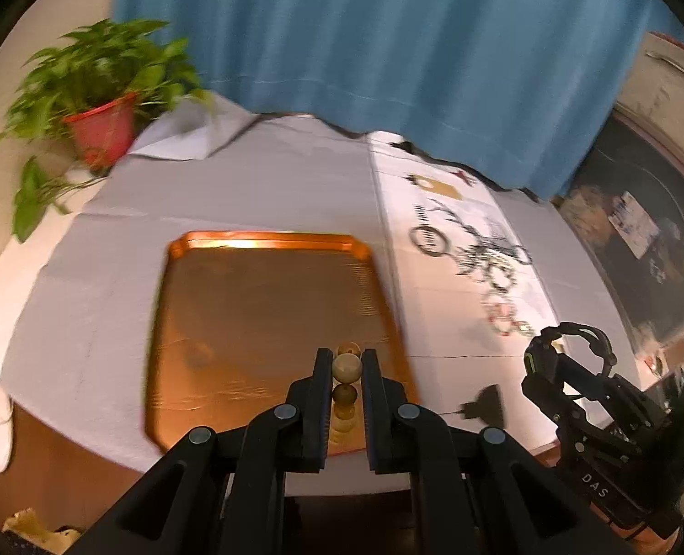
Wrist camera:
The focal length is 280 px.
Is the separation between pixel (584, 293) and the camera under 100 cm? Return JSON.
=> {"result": true}
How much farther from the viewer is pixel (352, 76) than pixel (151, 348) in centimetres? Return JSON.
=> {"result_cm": 27.5}
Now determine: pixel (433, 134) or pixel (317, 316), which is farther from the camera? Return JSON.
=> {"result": "pixel (433, 134)"}
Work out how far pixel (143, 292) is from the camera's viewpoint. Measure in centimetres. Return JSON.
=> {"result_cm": 25.8}
